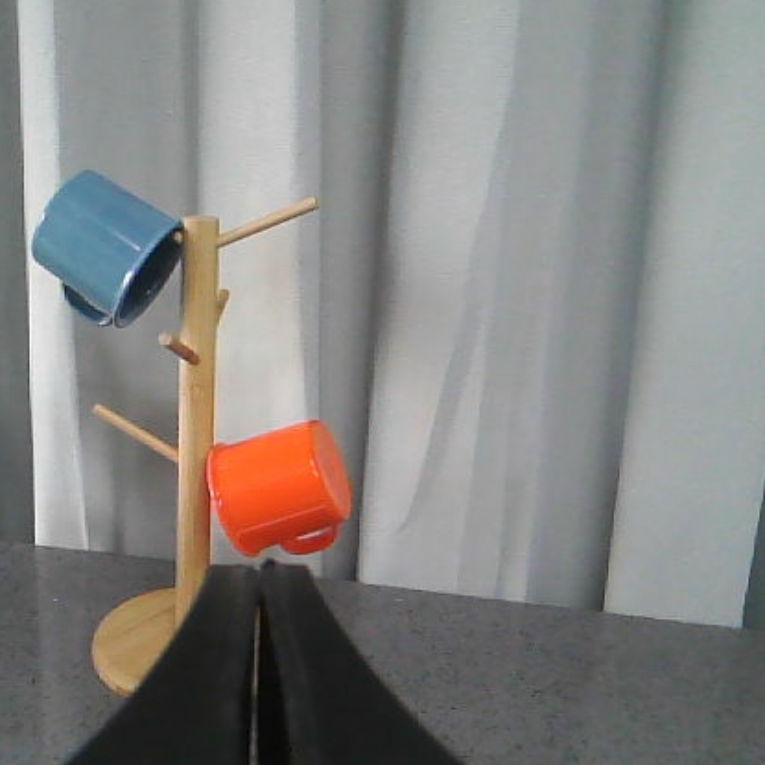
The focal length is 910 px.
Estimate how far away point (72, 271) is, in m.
0.535
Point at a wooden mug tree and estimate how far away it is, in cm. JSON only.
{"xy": [139, 627], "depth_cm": 62.2}
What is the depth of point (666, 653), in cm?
63.4
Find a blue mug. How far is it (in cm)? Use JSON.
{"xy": [115, 249], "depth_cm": 51.8}
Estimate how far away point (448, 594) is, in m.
0.700
